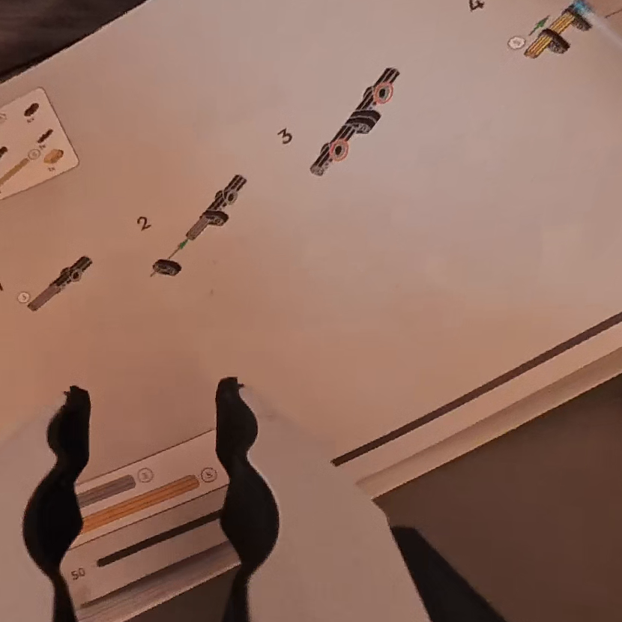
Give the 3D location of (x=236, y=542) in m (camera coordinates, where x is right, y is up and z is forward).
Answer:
(-0.013, -0.042, 0.103)

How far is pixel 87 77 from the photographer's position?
9.57 inches

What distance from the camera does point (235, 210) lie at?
0.702 ft

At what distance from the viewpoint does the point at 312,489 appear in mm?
101

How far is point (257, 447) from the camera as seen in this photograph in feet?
0.367

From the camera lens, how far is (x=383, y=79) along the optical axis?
22.2 centimetres

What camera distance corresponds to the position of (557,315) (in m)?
0.185

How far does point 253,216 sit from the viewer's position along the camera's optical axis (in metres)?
0.212

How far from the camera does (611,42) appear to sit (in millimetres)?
221

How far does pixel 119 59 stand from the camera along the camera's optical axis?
24.6 cm
